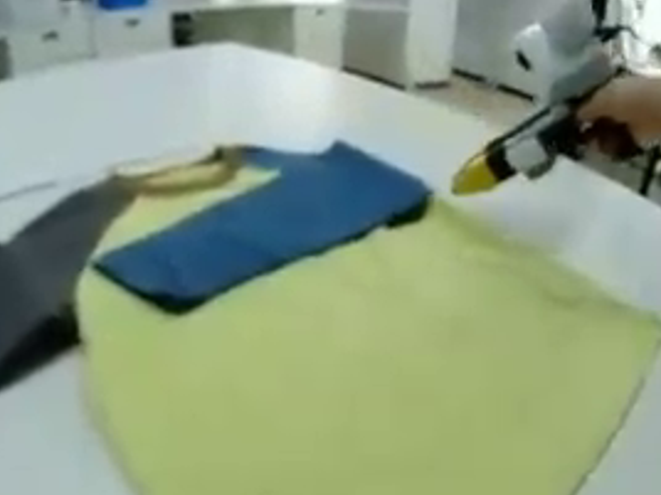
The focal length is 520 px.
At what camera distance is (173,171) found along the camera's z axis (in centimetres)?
49.1

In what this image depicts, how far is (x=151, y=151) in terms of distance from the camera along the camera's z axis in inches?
21.06

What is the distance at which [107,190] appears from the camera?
435 mm

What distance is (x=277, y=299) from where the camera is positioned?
33.0cm

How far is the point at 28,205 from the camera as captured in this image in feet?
1.356

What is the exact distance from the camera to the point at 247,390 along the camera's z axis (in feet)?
0.850

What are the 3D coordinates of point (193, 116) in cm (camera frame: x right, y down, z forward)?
(-17.2, -17.3, 65.4)

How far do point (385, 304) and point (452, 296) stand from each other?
52 millimetres

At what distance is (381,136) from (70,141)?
0.377m

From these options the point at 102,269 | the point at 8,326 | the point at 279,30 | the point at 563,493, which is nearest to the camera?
the point at 563,493

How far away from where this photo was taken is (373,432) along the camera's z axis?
0.808 feet

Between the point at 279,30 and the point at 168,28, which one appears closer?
the point at 168,28

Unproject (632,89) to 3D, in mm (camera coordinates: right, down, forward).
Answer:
(246, -128, 355)

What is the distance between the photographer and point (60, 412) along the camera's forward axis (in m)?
0.227

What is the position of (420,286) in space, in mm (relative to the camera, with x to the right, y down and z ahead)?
(63, 26, 364)

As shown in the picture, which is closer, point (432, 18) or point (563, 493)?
point (563, 493)

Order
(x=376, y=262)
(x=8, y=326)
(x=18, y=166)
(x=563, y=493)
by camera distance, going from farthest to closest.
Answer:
(x=18, y=166) → (x=376, y=262) → (x=8, y=326) → (x=563, y=493)

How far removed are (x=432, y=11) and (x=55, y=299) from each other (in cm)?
463.6

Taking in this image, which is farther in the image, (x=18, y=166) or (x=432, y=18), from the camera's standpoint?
(x=432, y=18)

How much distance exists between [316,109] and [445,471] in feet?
1.916

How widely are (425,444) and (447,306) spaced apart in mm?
121

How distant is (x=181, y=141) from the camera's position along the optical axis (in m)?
0.570

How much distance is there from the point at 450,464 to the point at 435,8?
185.00 inches
